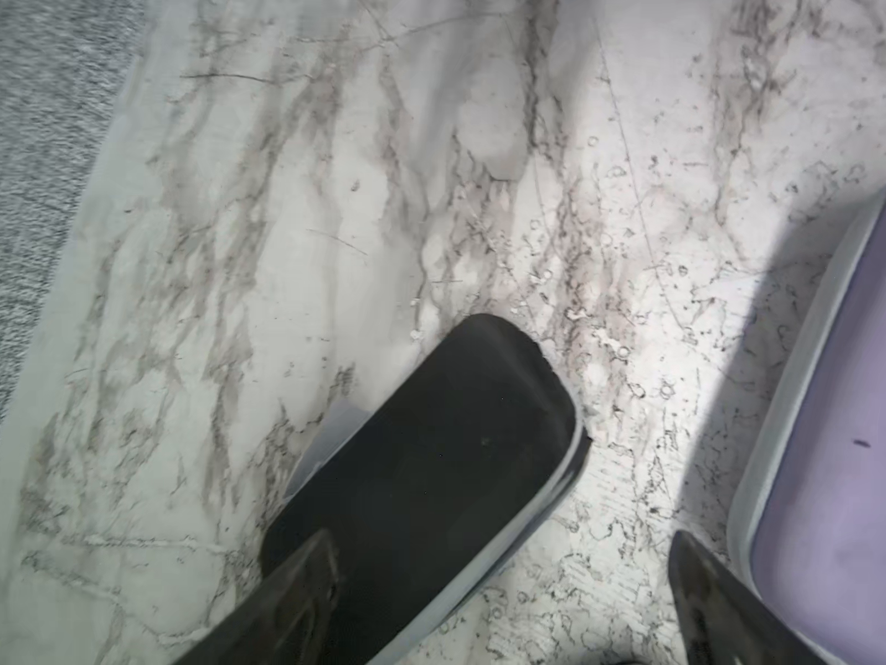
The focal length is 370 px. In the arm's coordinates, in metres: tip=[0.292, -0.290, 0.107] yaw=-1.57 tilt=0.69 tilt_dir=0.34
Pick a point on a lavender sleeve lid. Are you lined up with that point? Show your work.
Lavender sleeve lid: at (881, 550)
Spot straight below the gripper: (530, 497)
Error right in the picture: about 0.109 m
Error up in the picture: about -0.007 m
Picture right, in the arm's axes = (cos(yaw), sin(yaw)) = (cos(-1.57), sin(-1.57)) = (0.001, -1.000)
Picture up, in the arm's axes = (-sin(yaw), cos(yaw)) = (1.000, 0.001)
Move = error right * picture right + error up * picture up = 0.109 * (0.001, -1.000) + (-0.007) * (1.000, 0.001) = (-0.007, -0.109) m
Goal = tip + move = (0.292, -0.290) + (-0.007, -0.109) = (0.285, -0.399) m
Length of the move = sqrt((-0.007)^2 + (-0.109)^2) = 0.109 m
Lined up (within 0.02 m)? 0.109 >= 0.02, so no
